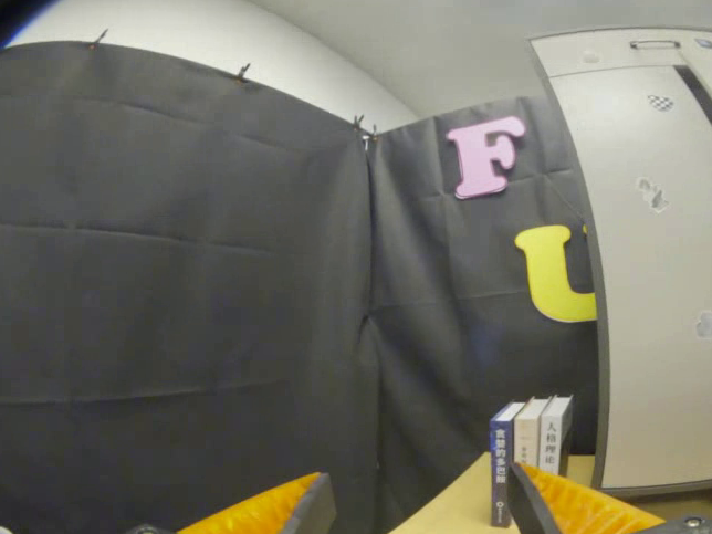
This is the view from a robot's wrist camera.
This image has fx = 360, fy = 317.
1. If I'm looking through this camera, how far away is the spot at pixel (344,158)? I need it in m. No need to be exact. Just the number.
1.34
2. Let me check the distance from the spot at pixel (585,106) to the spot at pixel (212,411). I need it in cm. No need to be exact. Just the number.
107
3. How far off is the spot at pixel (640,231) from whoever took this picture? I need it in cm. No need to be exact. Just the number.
39
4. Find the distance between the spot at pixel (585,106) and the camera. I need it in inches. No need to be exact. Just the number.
18
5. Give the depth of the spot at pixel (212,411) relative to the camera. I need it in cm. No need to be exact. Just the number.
75
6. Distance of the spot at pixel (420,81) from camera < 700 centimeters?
Yes.
